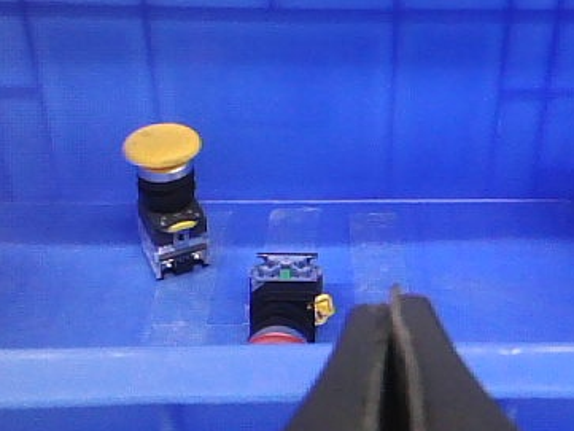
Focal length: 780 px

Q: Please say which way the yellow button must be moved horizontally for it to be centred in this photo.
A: right
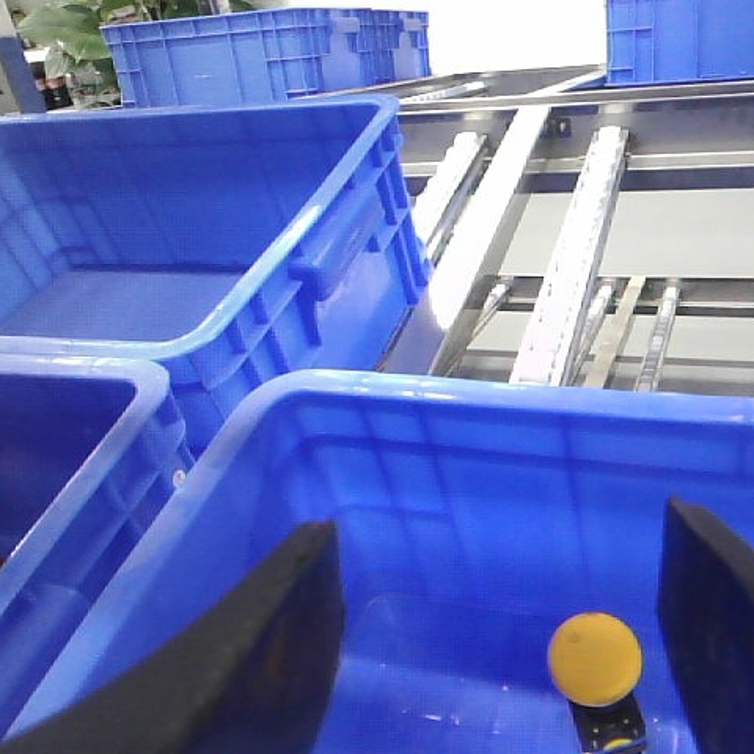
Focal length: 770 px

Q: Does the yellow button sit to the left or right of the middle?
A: right
